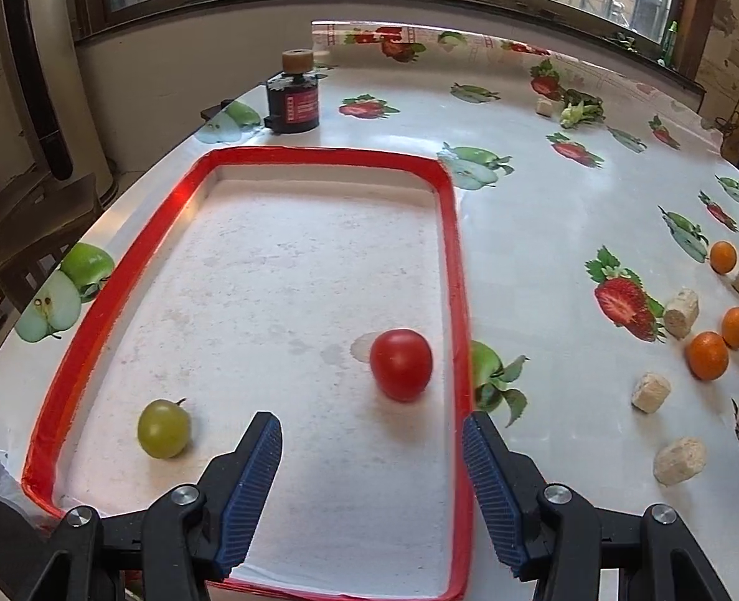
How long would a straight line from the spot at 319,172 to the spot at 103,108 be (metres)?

2.007

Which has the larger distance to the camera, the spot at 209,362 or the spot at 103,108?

spot at 103,108

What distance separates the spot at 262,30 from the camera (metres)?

1.192

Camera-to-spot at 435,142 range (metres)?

0.385

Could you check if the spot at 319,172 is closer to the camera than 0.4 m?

Yep

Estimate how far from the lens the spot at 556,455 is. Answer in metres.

0.171

